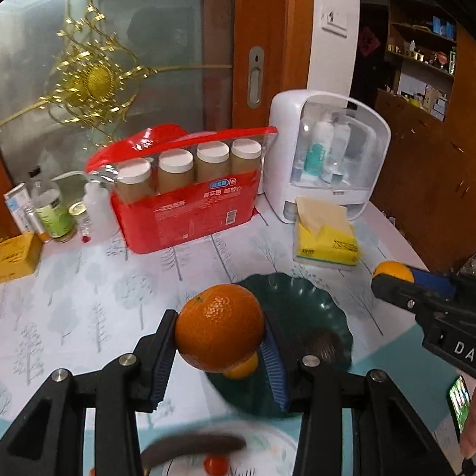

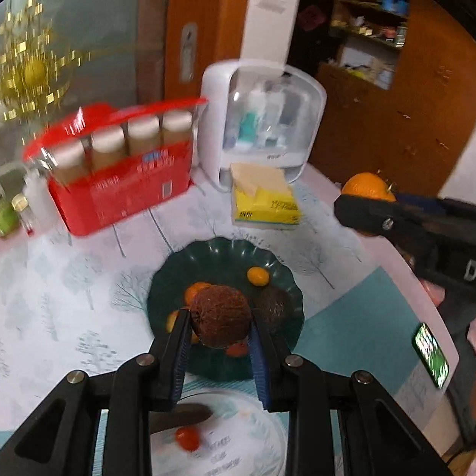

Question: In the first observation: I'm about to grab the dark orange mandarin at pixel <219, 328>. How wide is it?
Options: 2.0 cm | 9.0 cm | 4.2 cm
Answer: 4.2 cm

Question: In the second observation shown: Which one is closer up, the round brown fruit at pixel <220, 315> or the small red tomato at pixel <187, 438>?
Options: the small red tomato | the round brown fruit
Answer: the round brown fruit

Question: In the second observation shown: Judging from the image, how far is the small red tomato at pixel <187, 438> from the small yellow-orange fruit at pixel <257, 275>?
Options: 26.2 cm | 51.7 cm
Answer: 26.2 cm

